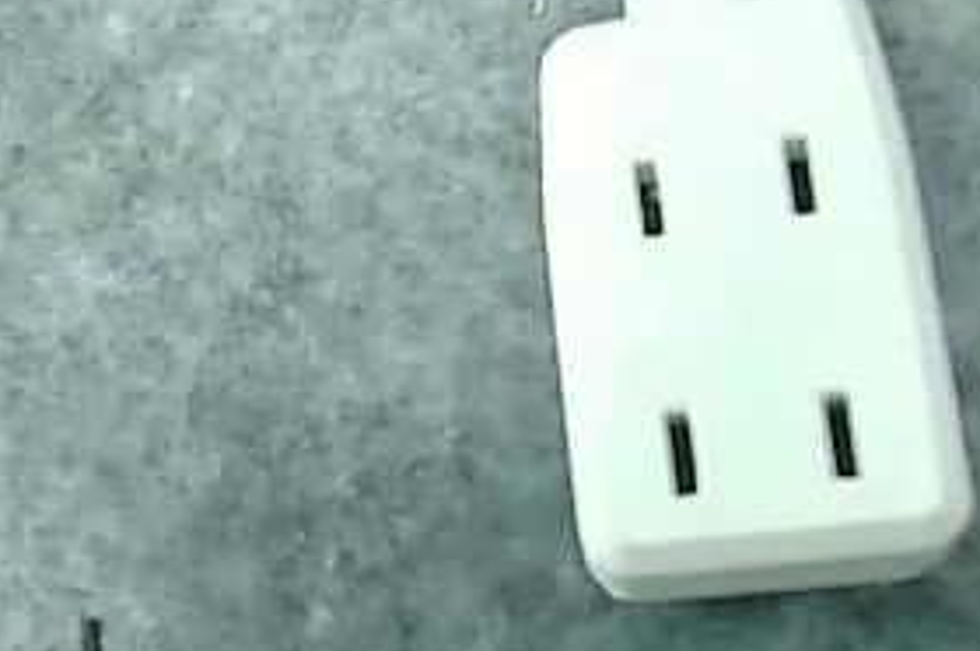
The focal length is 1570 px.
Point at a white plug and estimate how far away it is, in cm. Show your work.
Location: (761, 411)
Edges: (554, 294), (930, 252)
Apparent size = sqrt((930 - 554)^2 + (294 - 252)^2) = 378 px
Physical size: about 3.0 cm
Depth = focal length * physical size / apparent size = 1570 * 3.0 / 378 = 12.5 cm
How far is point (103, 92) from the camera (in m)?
0.172
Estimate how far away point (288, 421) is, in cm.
15.8
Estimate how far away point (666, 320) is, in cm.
13.1
